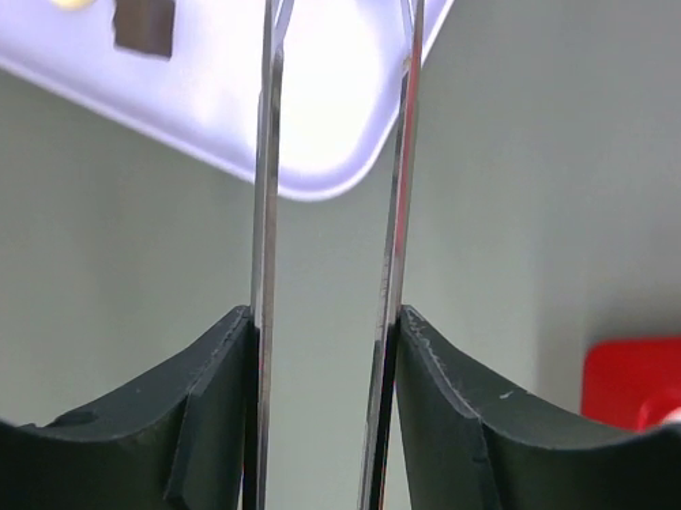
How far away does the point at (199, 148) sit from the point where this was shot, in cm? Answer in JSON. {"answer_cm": 25.1}
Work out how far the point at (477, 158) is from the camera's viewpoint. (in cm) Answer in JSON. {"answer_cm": 26.0}
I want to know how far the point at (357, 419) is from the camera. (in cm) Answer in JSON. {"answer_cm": 29.4}
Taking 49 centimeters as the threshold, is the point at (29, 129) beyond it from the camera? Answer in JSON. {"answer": false}
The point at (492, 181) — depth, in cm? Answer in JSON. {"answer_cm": 26.4}
